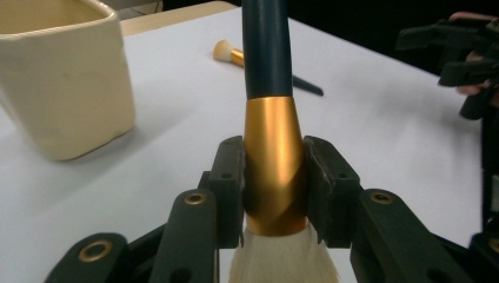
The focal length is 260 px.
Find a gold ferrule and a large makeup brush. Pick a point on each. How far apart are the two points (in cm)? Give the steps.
Gold ferrule: pixel (274, 193), depth ≈ 7.6 cm
Large makeup brush: pixel (281, 256), depth ≈ 7.5 cm
Offset across the image ≈ 1.9 cm
Depth offset = 7.6 − 7.5 = 0.1 cm
Total distance = √(offset across the image² + depth offset²) = √(1.9² + 0.1²) = 1.9 cm
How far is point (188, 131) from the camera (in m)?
0.266
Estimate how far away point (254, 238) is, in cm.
8.1
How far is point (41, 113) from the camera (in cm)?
17.4
